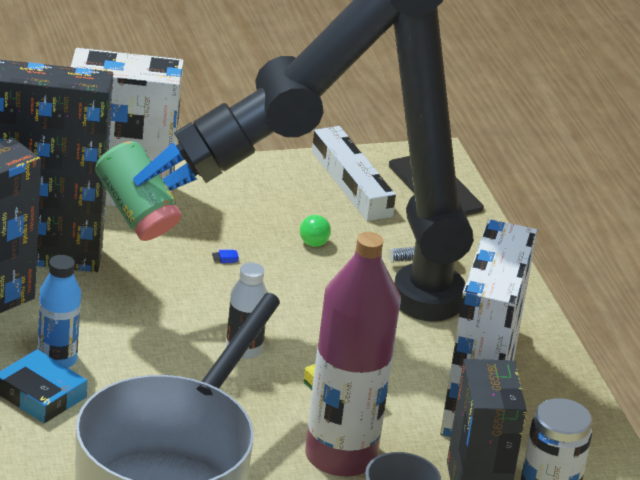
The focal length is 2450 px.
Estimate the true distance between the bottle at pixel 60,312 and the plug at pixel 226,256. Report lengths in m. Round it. The straight-line distance between the bottle at pixel 60,312 and the plug at pixel 226,256 is 0.3 metres.
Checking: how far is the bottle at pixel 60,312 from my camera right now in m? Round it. The bottle at pixel 60,312 is at a depth of 3.0 metres.
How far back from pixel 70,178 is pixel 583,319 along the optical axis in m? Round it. The difference in camera distance, pixel 583,319 minus pixel 70,178, is 1.6 metres.
